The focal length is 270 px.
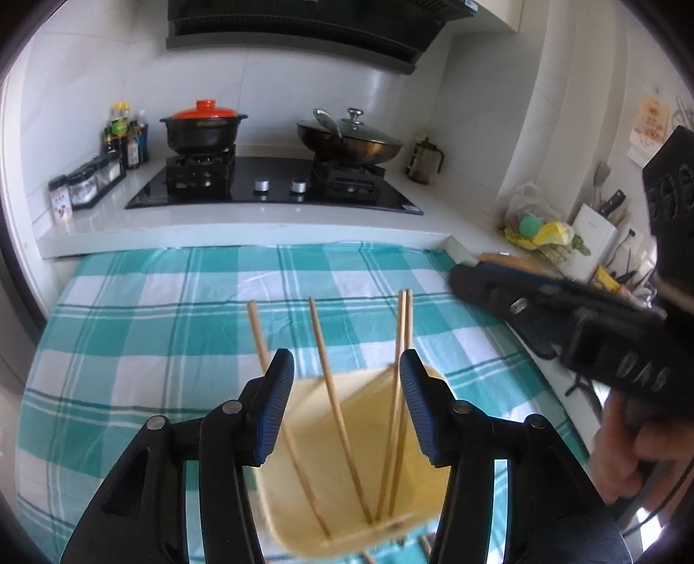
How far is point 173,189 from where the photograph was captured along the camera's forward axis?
526mm

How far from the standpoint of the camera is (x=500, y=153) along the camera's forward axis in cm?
66.5

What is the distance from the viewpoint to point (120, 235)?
14.97 inches

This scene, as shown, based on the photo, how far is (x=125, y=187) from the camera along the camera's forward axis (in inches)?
20.29

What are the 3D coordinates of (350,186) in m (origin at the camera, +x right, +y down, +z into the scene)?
(0.016, -0.279, 0.709)

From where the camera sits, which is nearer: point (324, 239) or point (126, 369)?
point (126, 369)

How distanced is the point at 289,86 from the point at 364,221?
2.102 feet

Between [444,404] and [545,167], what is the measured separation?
974 mm

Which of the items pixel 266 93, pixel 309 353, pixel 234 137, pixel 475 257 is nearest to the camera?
pixel 309 353

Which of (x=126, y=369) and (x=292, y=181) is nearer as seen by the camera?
(x=126, y=369)

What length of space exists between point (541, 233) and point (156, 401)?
2.989 feet

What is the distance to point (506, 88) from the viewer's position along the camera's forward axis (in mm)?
563

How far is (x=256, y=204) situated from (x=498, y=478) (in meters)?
0.65

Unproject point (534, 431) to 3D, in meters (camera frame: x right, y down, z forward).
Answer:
(0.063, 0.048, 0.062)

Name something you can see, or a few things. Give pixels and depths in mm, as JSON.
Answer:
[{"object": "lidded wok", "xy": [351, 139], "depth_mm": 579}, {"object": "pale yellow utensil holder", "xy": [347, 477], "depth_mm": 222}, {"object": "orange-lidded pot", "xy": [204, 128], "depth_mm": 501}, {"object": "teal checked cloth", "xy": [174, 326], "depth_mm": 323}]

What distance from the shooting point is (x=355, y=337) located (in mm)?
385

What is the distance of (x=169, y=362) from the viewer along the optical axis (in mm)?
279

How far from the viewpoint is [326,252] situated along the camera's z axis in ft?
1.76
